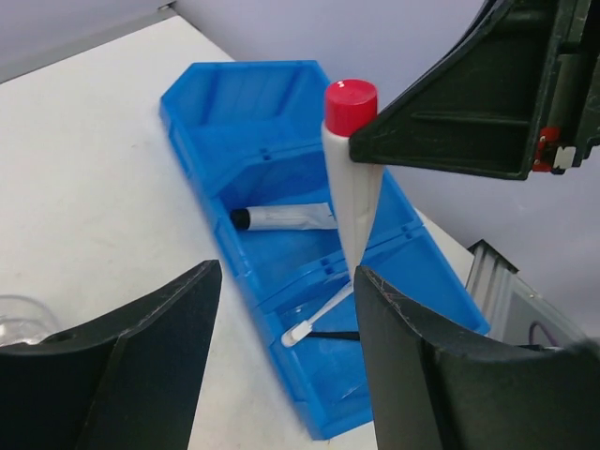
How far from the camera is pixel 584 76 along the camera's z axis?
14.1 cm

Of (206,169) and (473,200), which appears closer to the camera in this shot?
(206,169)

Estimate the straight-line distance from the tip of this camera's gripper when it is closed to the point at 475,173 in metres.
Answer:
0.096

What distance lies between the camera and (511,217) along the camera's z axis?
0.636m

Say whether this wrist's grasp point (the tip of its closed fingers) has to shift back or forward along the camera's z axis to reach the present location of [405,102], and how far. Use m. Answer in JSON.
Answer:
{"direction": "forward", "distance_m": 0.021}

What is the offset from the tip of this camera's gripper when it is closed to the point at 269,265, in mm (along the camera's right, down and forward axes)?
(-33, 32, 345)

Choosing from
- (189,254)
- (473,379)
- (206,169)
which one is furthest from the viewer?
(206,169)

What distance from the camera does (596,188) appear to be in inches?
21.28

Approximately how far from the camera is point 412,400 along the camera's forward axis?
0.071m

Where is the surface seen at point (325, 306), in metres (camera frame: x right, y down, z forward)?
(0.034, 0.095, 0.457)

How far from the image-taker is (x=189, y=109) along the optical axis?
1.693ft

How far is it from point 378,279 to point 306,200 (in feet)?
1.497

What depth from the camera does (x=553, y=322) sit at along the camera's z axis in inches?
26.74

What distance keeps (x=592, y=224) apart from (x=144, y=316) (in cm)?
70.0

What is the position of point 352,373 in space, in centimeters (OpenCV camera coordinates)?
(7.0, 18.5, 47.1)

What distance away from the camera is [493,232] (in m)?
0.671

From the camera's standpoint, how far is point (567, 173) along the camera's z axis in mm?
547

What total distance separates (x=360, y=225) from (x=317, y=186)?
34.6 cm

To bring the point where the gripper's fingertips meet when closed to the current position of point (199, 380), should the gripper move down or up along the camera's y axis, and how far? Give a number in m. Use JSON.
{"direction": "down", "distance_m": 0.034}

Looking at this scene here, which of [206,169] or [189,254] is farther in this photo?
[206,169]

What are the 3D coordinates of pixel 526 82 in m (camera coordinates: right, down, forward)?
(0.094, -0.061, 0.150)

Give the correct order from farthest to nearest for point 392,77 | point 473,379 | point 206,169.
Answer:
point 392,77, point 206,169, point 473,379

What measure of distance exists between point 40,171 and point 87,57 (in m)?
0.214

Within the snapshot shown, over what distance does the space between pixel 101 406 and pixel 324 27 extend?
63.9 centimetres

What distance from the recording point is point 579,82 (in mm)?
143

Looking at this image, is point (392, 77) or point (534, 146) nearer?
point (534, 146)

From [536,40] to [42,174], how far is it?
48.9 centimetres
